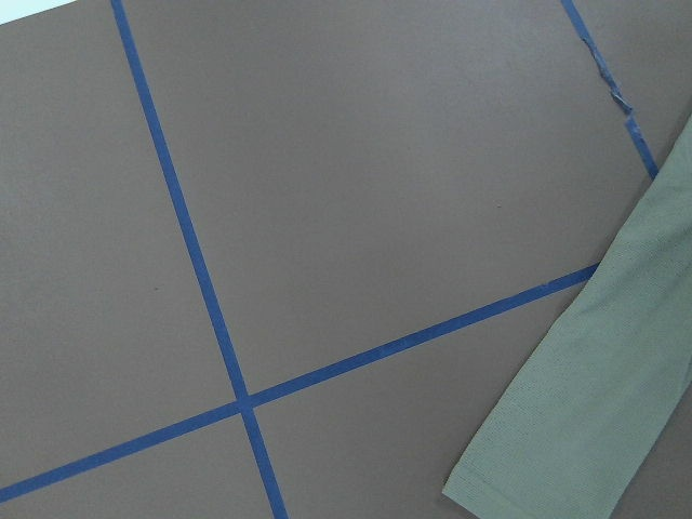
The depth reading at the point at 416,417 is 397mm.
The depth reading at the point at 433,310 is 414mm.
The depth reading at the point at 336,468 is 389mm.
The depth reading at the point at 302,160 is 438mm.
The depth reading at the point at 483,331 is 411mm.
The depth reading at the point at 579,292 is 419mm.
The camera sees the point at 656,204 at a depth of 430mm.
